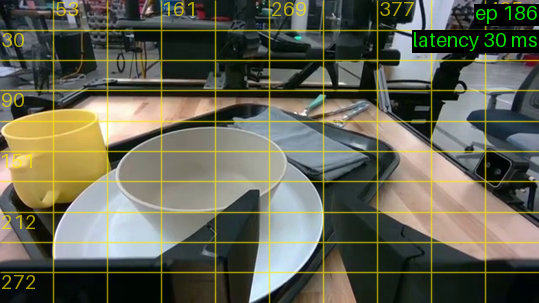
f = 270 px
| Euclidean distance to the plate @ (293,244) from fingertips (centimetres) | 17.4 |
